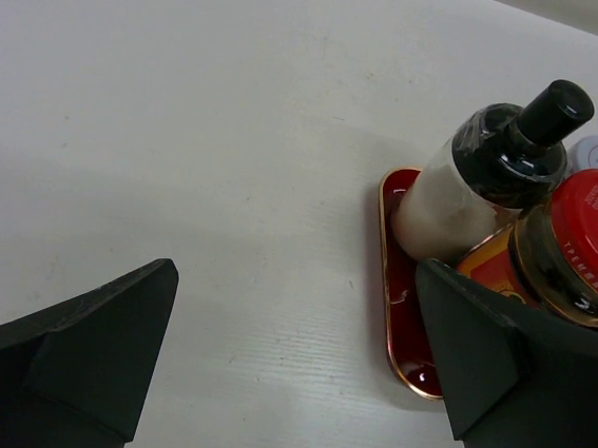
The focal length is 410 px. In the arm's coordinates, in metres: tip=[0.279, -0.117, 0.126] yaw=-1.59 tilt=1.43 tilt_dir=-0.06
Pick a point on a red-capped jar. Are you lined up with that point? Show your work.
Red-capped jar: at (574, 256)
Where the gripper would land if lowered straight down: (248, 346)
Offset right in the picture ≈ 0.110 m
Offset up in the picture ≈ 0.010 m
Picture right, in the arm's axes = (cos(yaw), sin(yaw)) = (cos(-1.59), sin(-1.59)) = (-0.019, -1.000)
Picture up, in the arm's axes = (-sin(yaw), cos(yaw)) = (1.000, -0.019)
Move = offset right · picture right + offset up · picture up = 0.110 · (-0.019, -1.000) + 0.010 · (1.000, -0.019) = (0.008, -0.110) m
Target = tip + move = (0.279, -0.117) + (0.008, -0.110) = (0.287, -0.227) m
Distance to move = √(0.008² + (-0.110)²) = 0.110 m
Lined up (within 0.02 m)? 0.110 ≥ 0.02, so no
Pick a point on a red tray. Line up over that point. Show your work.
Red tray: at (410, 354)
Where the gripper would land if lowered straight down: (248, 346)
Offset right in the picture ≈ 0.102 m
Offset up in the picture ≈ -0.001 m
Picture right, in the arm's axes = (cos(yaw), sin(yaw)) = (cos(-1.59), sin(-1.59)) = (-0.019, -1.000)
Picture up, in the arm's axes = (-sin(yaw), cos(yaw)) = (1.000, -0.019)
Move = offset right · picture right + offset up · picture up = 0.102 · (-0.019, -1.000) + (-0.001) · (1.000, -0.019) = (-0.003, -0.102) m
Target = tip + move = (0.279, -0.117) + (-0.003, -0.102) = (0.276, -0.219) m
Distance to move = √((-0.003)² + (-0.102)²) = 0.102 m
Lined up already (within 0.02 m)? 0.102 ≥ 0.02, so no
